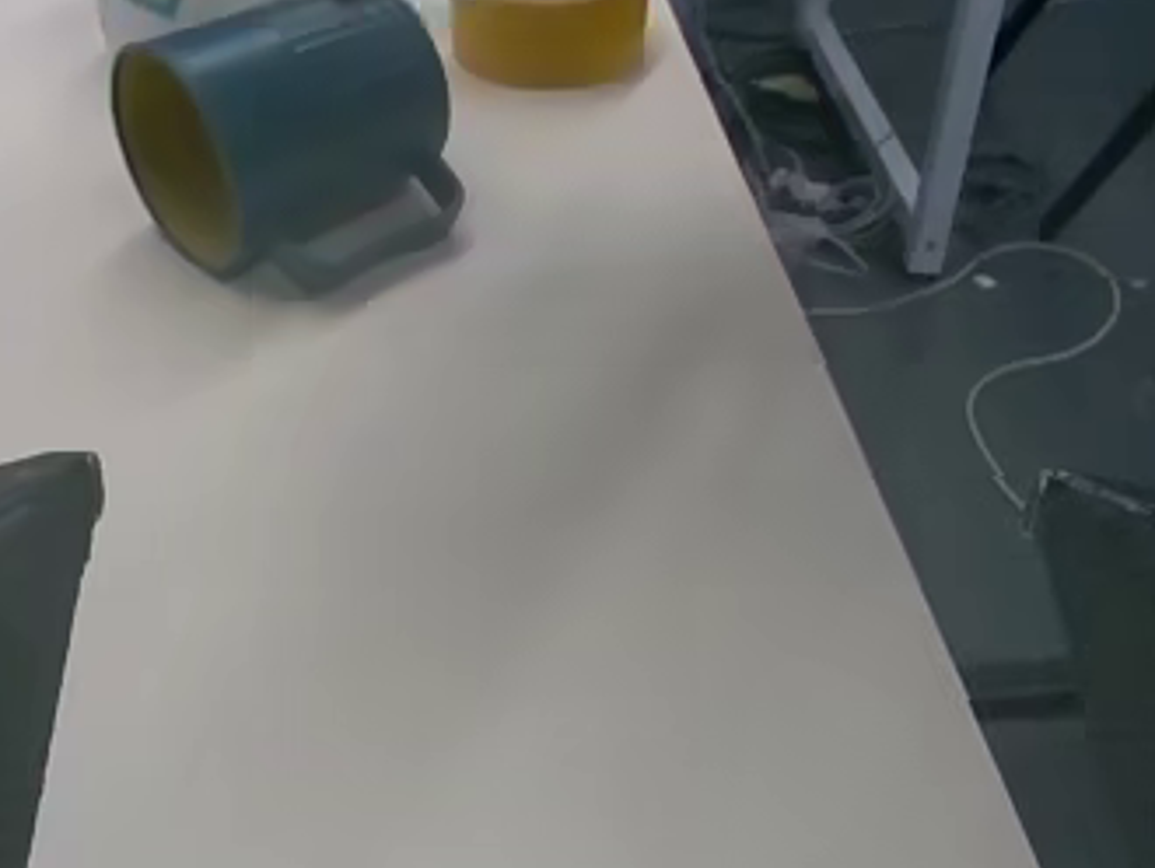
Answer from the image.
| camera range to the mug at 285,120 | 0.452 m |
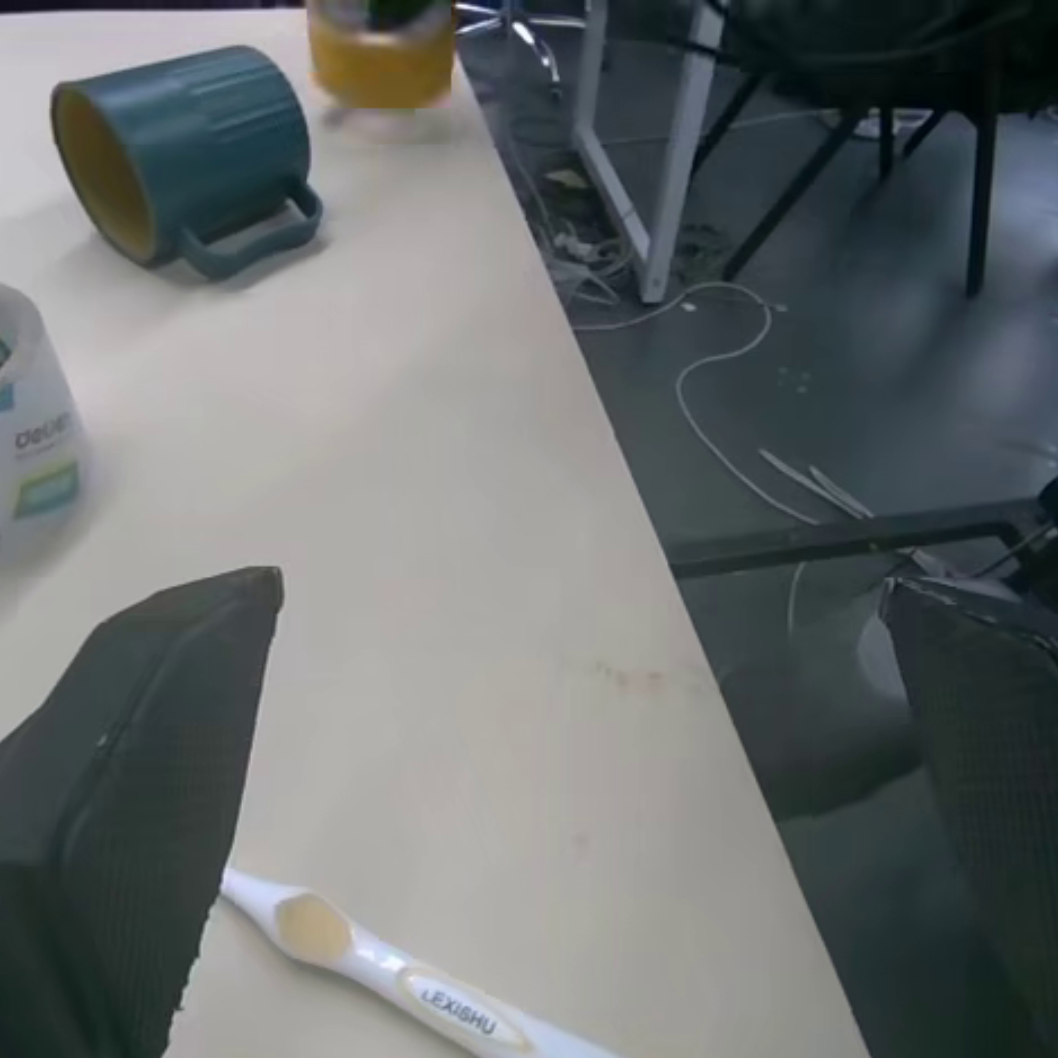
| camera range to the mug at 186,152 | 0.400 m |
